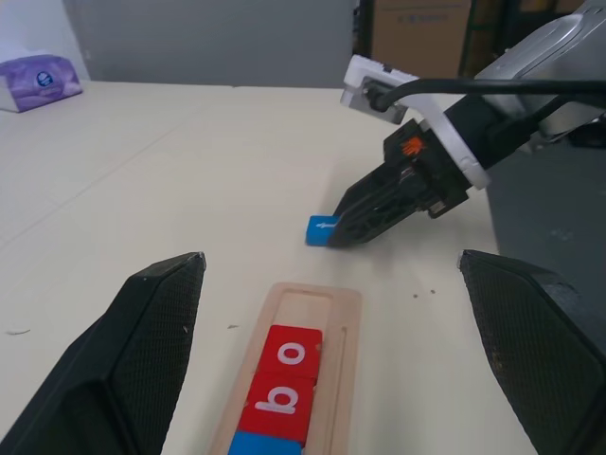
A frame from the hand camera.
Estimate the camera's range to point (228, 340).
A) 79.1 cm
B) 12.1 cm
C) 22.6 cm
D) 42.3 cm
C)

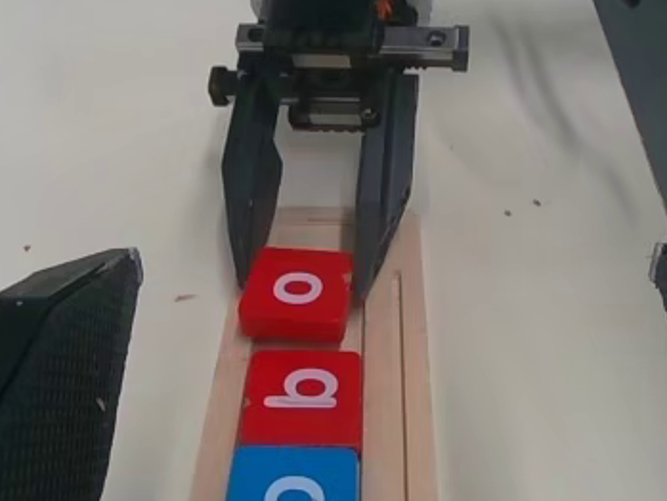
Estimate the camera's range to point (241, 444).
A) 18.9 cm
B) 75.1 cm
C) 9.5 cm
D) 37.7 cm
A)

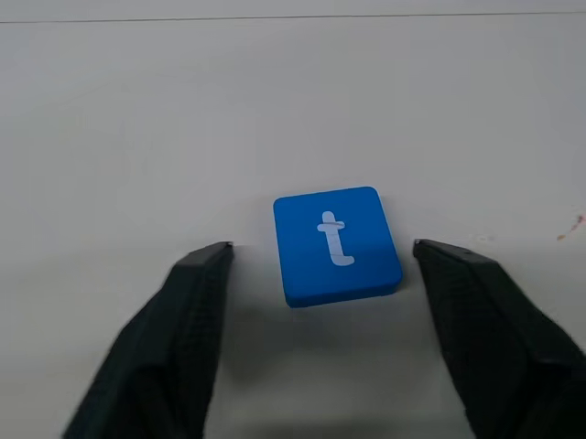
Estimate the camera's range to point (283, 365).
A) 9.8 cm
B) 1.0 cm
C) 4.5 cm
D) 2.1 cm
A)

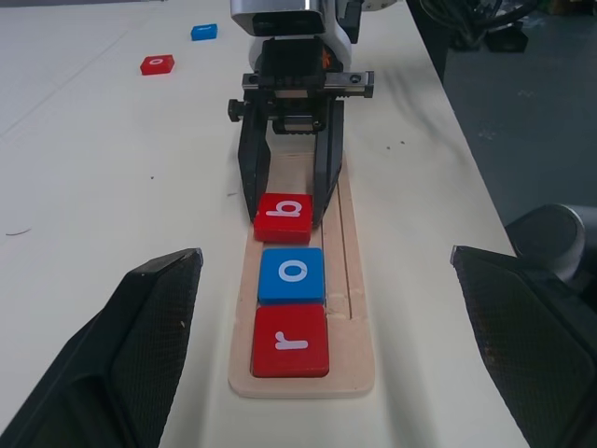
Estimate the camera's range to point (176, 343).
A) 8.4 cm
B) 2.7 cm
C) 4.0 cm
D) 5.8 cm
A)

